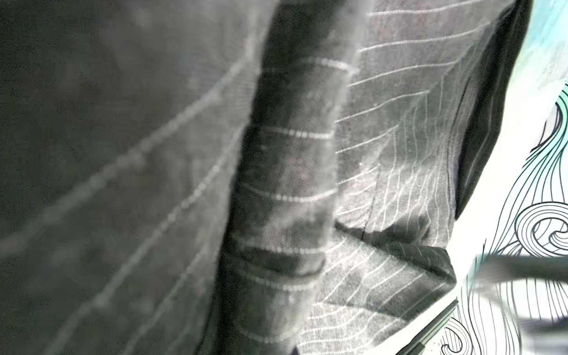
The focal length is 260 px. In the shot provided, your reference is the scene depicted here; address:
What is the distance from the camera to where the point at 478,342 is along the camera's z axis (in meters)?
0.655

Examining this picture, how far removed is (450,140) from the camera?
0.193 meters

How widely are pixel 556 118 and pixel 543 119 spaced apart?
10.3 cm

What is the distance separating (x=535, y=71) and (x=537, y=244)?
0.439 metres

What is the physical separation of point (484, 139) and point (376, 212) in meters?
0.150

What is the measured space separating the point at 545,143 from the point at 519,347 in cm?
40.3

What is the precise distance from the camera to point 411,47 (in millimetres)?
116

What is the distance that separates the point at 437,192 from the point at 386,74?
0.466ft

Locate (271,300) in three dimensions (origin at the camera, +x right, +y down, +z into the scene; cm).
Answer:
(-0.3, 2.7, 6.4)

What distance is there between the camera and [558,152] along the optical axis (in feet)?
1.873

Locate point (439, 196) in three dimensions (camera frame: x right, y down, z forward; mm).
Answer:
(125, 14, 227)

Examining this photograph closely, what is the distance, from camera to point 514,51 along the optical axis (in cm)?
20.7

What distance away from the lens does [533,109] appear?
0.412 metres

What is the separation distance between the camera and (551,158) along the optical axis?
576mm

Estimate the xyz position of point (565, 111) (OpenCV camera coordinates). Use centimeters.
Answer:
(54.3, -12.3, 55.7)

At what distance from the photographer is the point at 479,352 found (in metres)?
0.654

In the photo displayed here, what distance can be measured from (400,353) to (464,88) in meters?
0.429

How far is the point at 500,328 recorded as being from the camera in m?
0.632
